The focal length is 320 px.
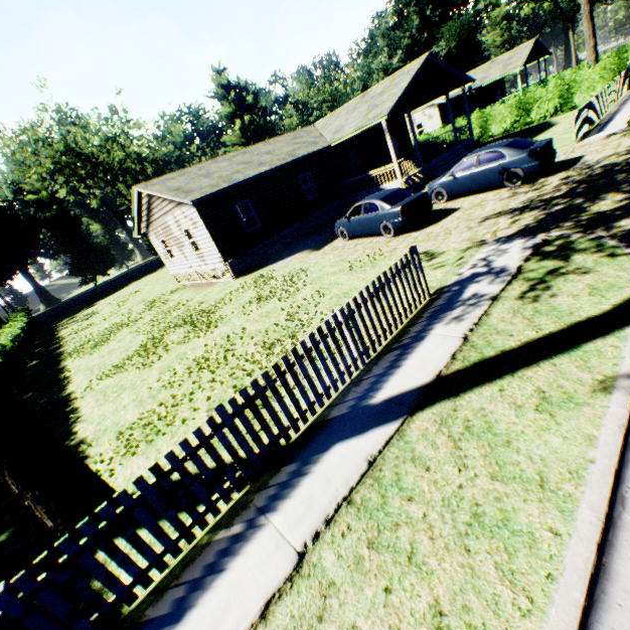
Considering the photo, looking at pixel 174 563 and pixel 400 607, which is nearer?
pixel 400 607

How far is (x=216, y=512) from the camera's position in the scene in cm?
432

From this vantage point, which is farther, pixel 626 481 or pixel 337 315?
pixel 337 315

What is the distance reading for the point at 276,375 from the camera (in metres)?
4.81

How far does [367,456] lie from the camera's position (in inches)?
164

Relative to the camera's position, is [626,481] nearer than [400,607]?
No

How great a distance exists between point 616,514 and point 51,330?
41752 mm

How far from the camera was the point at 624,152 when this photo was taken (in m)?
10.5

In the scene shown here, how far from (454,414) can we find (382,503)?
1468 mm

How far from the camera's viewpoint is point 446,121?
36896 millimetres

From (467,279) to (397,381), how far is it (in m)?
3.46

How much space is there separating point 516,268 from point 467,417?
4.23 metres

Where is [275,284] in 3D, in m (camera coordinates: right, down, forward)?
(-1.68, -1.31, 13.67)

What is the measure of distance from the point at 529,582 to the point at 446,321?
4.16 meters

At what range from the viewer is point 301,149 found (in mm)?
20034

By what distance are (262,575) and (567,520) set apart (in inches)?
116

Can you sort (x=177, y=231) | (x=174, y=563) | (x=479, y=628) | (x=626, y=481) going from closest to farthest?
(x=479, y=628) < (x=626, y=481) < (x=174, y=563) < (x=177, y=231)

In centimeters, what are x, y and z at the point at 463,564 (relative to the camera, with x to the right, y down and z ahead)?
(128, 215, 279)

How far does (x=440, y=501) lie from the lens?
3.31m

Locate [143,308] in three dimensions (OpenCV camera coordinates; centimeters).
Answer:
(-1164, -45, 2195)

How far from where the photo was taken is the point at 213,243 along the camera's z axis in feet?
55.8

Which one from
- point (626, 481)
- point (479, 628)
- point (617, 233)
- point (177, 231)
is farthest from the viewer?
point (177, 231)

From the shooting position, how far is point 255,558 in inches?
142
